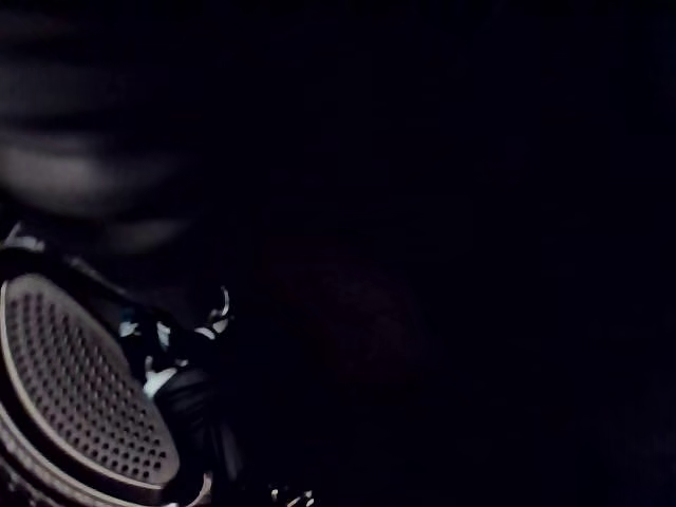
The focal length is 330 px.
Tell me how far into the scene point [164, 290] sits, measured from the camera. Use m. 0.094 m
Please tell me the depth of point [111, 421] as seen from the camera. Use m. 0.123 m
Tell me how far into the scene point [124, 233] sits, measured from the camera. Use m. 0.072 m
i need the depth for point [48, 232]
Use m. 0.073 m
Range to point [82, 198] in m? 0.063 m
Along the viewing direction, how far away is point [102, 227] in m? 0.070 m
From the camera's point of view, is point [145, 245] more than 0.1 m away? True or false? false
